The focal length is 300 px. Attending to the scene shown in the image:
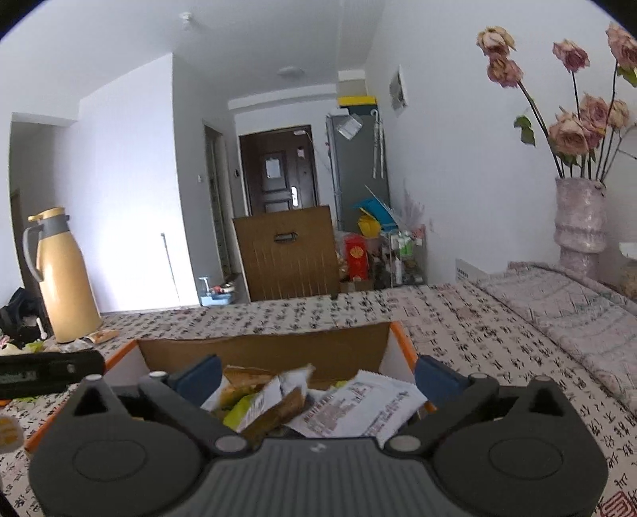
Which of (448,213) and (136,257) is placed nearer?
(448,213)

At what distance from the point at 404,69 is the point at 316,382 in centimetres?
214.6

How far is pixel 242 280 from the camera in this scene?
3.633 m

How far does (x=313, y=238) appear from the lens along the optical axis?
116.5cm

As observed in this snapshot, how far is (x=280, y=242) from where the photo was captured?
1137 millimetres

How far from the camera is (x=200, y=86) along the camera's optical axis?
9.044 feet

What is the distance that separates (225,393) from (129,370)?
0.162 m

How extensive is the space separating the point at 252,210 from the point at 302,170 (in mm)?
1023

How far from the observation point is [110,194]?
238.5 cm

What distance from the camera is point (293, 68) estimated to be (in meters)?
2.975

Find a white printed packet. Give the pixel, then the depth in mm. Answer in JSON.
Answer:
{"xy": [358, 414], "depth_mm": 169}

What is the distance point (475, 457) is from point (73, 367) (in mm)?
189

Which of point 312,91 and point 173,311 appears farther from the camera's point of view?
point 312,91

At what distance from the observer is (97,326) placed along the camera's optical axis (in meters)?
0.563

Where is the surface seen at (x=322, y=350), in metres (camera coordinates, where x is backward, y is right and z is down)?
(-0.322, 0.003, 0.070)

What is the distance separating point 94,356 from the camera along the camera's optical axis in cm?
14.2

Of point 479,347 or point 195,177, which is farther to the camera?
point 195,177

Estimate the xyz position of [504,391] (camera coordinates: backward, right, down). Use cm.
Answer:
(-7.7, 5.9, 3.3)
